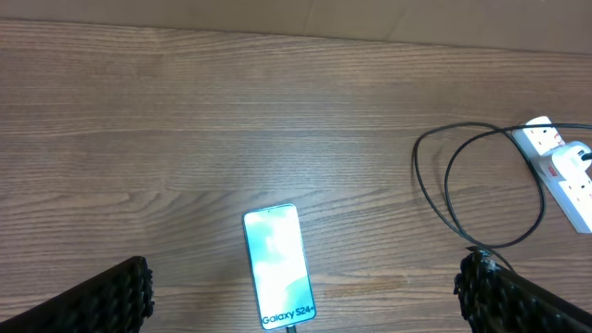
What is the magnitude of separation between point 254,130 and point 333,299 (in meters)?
0.269

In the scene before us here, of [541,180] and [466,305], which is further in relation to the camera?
[541,180]

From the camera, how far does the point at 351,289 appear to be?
0.430 metres

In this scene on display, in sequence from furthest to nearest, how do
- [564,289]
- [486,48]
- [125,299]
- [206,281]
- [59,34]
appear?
[486,48]
[564,289]
[59,34]
[206,281]
[125,299]

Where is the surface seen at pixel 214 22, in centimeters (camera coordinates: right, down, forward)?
(-12.5, -22.1, 46.2)

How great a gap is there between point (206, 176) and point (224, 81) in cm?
15.0

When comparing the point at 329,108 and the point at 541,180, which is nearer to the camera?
the point at 329,108

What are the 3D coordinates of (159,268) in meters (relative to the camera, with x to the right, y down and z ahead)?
(-0.181, 0.135, 0.396)

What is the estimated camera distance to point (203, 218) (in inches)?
16.42

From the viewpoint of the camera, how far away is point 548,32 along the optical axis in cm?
52.6

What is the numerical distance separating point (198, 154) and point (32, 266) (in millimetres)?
244

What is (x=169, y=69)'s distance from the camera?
453mm

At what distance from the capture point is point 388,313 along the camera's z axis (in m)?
0.432

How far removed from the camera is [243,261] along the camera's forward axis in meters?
0.415

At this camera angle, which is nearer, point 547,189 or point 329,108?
point 329,108

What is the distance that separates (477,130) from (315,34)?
323 millimetres

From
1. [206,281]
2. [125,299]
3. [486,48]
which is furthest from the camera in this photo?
[486,48]

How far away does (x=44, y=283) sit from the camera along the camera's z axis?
0.372 metres

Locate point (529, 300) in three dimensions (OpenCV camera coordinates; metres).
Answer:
(0.053, 0.030, 0.068)

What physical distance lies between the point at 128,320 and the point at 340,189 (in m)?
0.390

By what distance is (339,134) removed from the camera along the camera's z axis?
475 millimetres

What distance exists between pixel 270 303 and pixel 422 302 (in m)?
0.226

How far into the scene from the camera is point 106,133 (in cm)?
41.9
